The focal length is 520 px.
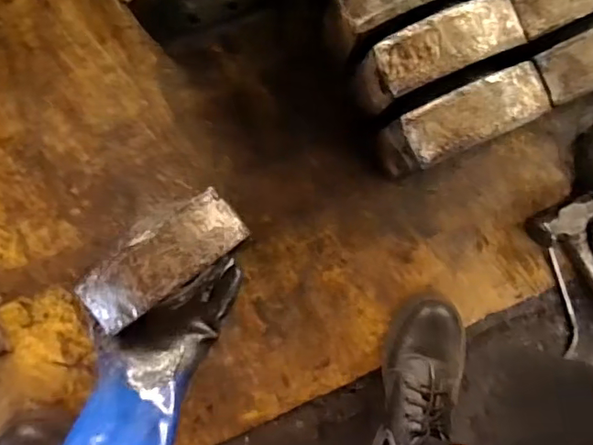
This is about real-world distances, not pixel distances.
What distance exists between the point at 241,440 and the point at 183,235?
33.3 cm

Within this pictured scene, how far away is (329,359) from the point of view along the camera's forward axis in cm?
69.4

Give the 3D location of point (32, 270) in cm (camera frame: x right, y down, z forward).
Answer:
(-31.9, 5.7, 67.1)

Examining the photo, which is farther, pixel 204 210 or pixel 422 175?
pixel 422 175

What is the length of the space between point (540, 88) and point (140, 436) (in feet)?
1.688

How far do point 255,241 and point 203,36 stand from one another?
0.861ft

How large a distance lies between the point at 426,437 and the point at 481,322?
18.7 centimetres

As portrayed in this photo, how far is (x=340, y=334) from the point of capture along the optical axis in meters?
0.694

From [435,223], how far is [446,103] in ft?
0.752

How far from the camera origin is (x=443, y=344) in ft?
2.159

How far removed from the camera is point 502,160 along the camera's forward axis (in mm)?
712

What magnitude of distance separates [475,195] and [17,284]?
60.1 centimetres

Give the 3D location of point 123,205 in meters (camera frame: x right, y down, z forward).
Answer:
(-0.214, -0.023, 0.675)

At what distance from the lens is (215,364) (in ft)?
2.243

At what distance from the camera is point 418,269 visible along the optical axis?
70.2 centimetres

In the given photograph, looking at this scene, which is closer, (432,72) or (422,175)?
(432,72)

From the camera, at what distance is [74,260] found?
67.4 centimetres

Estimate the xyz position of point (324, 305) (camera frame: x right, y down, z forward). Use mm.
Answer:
(40, 109, 694)

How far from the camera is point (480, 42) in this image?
509 millimetres

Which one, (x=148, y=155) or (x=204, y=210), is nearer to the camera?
(x=204, y=210)

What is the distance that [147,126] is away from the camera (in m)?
0.679
